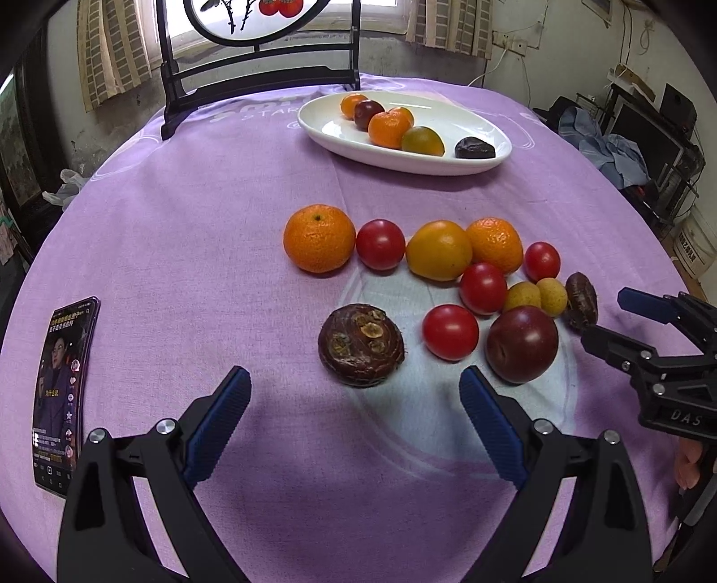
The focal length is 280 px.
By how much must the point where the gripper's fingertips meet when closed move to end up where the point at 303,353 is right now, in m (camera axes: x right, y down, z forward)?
(-0.026, -0.004, 0.010)

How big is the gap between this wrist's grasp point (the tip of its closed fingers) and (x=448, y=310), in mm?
55

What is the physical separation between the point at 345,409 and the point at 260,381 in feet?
0.149

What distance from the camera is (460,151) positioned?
9.39 inches

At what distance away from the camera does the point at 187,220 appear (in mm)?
198

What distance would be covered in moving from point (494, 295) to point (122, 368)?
23.1cm

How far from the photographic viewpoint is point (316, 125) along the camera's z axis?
279 millimetres

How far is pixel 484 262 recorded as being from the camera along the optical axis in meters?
0.150

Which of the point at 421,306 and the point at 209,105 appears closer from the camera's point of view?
the point at 421,306

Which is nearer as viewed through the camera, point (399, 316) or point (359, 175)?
point (399, 316)

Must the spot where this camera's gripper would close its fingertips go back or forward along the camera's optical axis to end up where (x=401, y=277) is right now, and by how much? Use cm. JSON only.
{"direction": "forward", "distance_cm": 4.1}

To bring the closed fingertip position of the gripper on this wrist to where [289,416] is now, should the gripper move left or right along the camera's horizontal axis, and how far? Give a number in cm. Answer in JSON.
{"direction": "left", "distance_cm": 3.1}

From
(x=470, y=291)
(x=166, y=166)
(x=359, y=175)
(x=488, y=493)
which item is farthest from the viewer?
(x=166, y=166)

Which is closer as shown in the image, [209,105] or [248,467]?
[248,467]

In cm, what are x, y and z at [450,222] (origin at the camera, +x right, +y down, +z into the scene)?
(5.8, -4.4, 15.6)

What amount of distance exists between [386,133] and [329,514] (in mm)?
297

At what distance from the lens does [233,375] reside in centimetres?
10.2

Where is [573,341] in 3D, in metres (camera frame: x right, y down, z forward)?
(0.152, 0.032, 0.144)

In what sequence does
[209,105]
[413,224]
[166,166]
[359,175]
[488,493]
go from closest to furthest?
[488,493] → [413,224] → [359,175] → [166,166] → [209,105]

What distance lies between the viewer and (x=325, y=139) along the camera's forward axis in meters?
0.217

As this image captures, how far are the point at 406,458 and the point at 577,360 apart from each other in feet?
0.436

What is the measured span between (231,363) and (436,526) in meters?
0.133

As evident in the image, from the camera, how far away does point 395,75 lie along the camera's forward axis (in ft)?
2.763

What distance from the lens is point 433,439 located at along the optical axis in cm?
11.5

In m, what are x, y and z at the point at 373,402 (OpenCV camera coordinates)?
(0.010, 0.052, 0.126)

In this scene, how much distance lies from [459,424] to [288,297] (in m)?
0.118

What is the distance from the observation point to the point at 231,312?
0.152 metres
